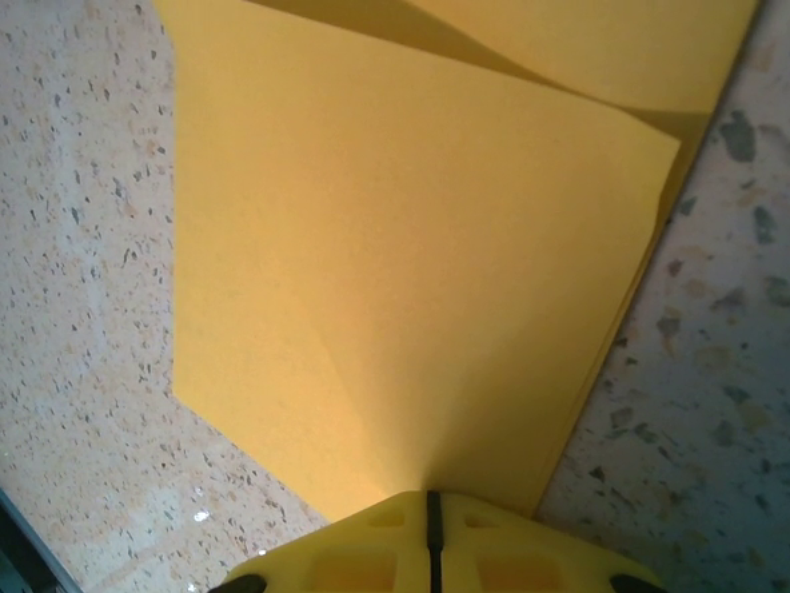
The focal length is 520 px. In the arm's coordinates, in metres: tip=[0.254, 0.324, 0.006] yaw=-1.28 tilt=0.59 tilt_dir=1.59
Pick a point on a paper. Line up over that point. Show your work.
Paper: at (401, 269)
Spot straight below the gripper: (439, 517)
Error right in the picture ~ -0.006 m
Error up in the picture ~ 0.045 m
Picture right, in the arm's axes = (cos(yaw), sin(yaw)) = (cos(-1.28), sin(-1.28)) = (0.287, -0.958)
Picture up, in the arm's axes = (-sin(yaw), cos(yaw)) = (0.958, 0.287)
Move = error right * picture right + error up * picture up = -0.006 * (0.287, -0.958) + 0.045 * (0.958, 0.287) = (0.041, 0.019) m
Goal = tip + move = (0.254, 0.324) + (0.041, 0.019) = (0.295, 0.343) m
Length of the move = sqrt(0.041**2 + 0.019**2) = 0.045 m
Lined up to begin with (within 0.02 m)? 0.045 >= 0.02, so no
